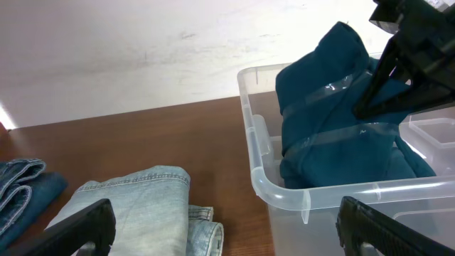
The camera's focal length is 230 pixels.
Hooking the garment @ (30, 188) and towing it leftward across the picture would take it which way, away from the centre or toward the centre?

away from the centre

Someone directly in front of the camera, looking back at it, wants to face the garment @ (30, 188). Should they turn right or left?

right

